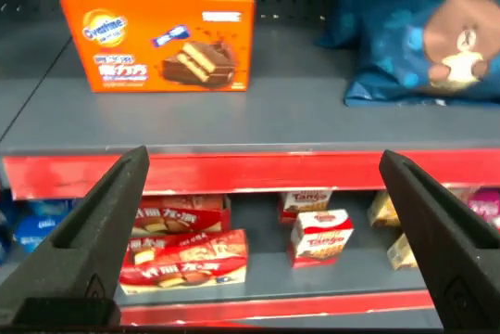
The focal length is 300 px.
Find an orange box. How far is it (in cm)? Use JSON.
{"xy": [158, 45], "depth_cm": 32.6}
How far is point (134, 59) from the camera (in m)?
0.333
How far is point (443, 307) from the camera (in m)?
0.084
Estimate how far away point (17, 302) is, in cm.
6.1
